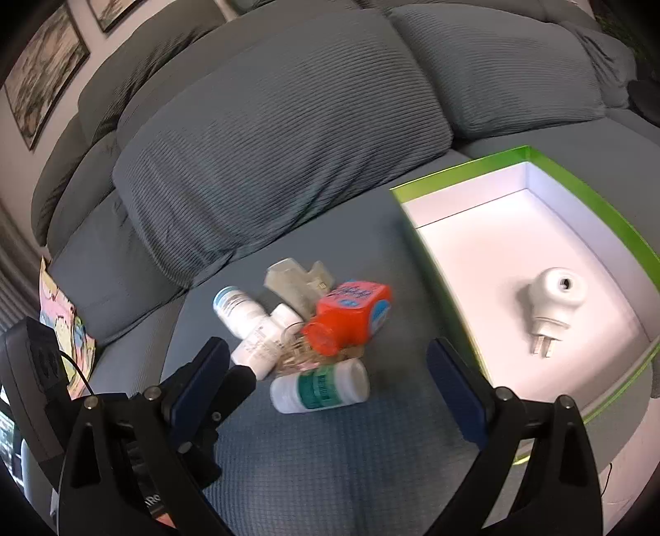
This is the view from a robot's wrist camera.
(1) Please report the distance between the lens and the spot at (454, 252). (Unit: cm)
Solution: Approximately 25.5 cm
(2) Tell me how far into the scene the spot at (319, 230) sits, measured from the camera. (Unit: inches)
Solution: Approximately 16.4 in
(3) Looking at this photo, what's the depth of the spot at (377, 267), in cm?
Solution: Approximately 30.0 cm
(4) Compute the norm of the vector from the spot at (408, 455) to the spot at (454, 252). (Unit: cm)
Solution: Approximately 20.8 cm
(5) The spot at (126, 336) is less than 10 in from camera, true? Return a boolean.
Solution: False
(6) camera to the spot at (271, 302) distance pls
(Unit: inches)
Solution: Approximately 13.8 in
